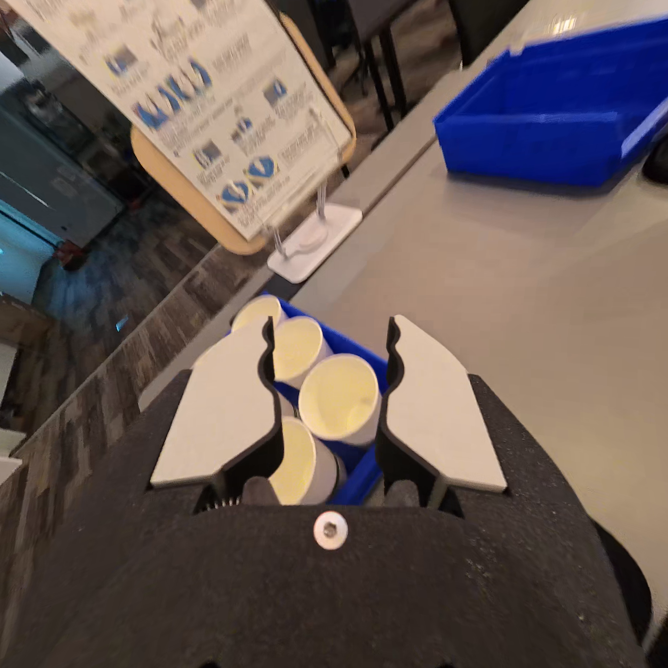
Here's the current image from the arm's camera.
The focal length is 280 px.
Find the depth of the point at column 438, row 10. Give it in m. A rough figure will do.
Answer: 3.35 metres
Is the grey desk at column 506, row 289 nearer the camera than the point at column 361, row 128 is? True or false?
Answer: true
Determine the distance from the grey desk at column 506, row 289 to the point at column 361, row 128. Give it in m. A rough figure will do.
Answer: 2.89 metres
Compute the depth of the point at column 648, row 658 in camera coordinates. Give it in m. A rough figure will do.
Answer: 0.20 metres
depth check: the point at column 422, row 366 vs the point at column 463, row 101, which is farther
Answer: the point at column 463, row 101
camera to the point at column 291, row 61 distance pls
Give it in m. A rough figure will do.
Answer: 0.47 metres
Is the camera more than 1 metre away from the point at column 178, row 286? True or false?
Answer: true
Next, the distance between the point at column 648, row 658 and the point at column 422, row 366. Give it in m. A rough figure will do.
Answer: 0.31 metres
